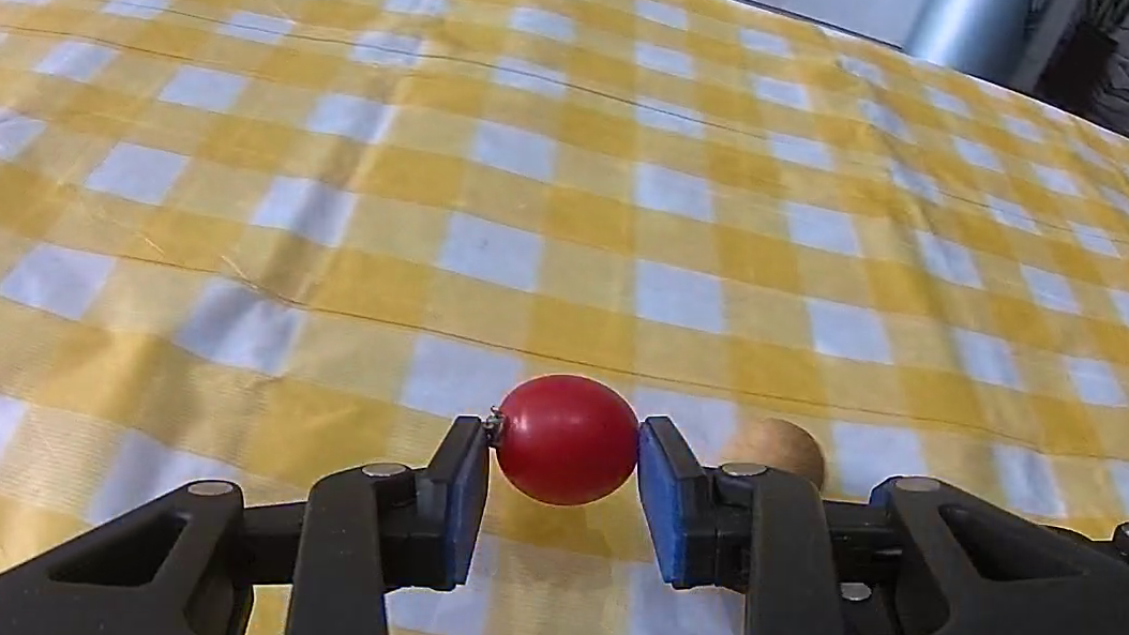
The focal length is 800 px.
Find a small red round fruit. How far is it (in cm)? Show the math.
Location: (565, 442)
Endpoints: (565, 375), (565, 504)
Apparent span = 504 - 375 = 129 px
Actual span ~ 2.5 cm
Distance = focal length * actual span / apparent span = 800 * 2.5 / 129 = 15.5 cm
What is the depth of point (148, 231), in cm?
22.1
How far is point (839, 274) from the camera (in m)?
0.288
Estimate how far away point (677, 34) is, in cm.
41.6
